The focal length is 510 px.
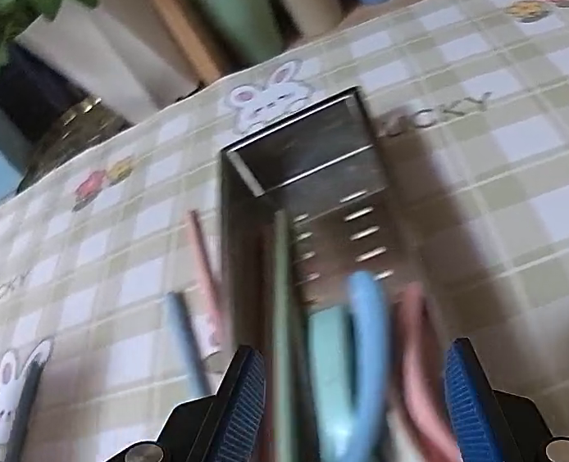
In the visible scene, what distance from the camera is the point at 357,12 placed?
520mm

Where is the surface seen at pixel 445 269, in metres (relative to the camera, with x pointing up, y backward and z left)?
(-0.018, -0.233, -0.077)

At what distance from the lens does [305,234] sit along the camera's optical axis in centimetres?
29.4

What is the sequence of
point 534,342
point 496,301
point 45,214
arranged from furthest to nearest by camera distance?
point 45,214 > point 496,301 > point 534,342

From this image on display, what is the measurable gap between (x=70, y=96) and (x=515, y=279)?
75.8 centimetres

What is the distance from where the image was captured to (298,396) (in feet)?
0.66

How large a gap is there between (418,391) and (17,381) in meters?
0.31

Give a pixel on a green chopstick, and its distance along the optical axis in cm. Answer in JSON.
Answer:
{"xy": [283, 351], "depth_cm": 21.8}

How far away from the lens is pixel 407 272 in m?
0.24

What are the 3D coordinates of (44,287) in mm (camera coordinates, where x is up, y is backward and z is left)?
(-47, -400, 207)

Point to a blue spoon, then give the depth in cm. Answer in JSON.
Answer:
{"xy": [359, 432], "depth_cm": 17.3}

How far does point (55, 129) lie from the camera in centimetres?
74.3

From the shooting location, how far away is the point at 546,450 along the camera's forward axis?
0.231 ft

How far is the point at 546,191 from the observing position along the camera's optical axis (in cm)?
23.3

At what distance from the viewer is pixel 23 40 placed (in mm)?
452

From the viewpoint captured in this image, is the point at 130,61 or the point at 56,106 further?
the point at 56,106

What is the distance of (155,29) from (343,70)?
0.711 ft

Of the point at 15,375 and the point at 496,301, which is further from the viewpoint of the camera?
the point at 15,375

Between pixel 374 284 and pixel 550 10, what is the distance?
0.30 m
